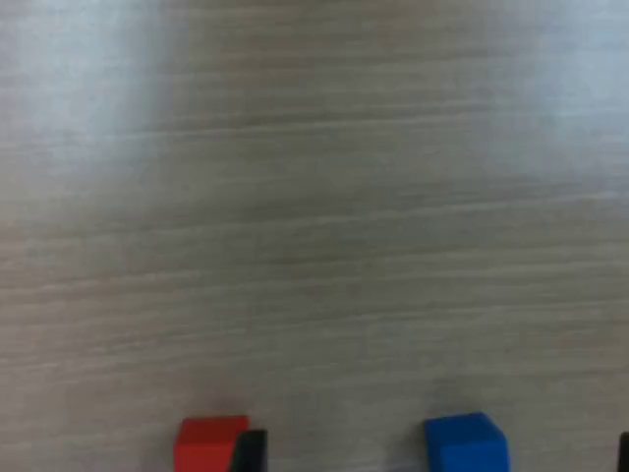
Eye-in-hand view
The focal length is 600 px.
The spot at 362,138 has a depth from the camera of 23.5 cm.
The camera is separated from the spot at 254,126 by 23.1 cm.
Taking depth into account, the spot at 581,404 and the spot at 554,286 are 5.1 cm apart.
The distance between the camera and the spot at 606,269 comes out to 24.7 cm.
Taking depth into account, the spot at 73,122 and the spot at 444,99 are 14.2 cm apart.
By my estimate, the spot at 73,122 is 22.6 cm from the camera.
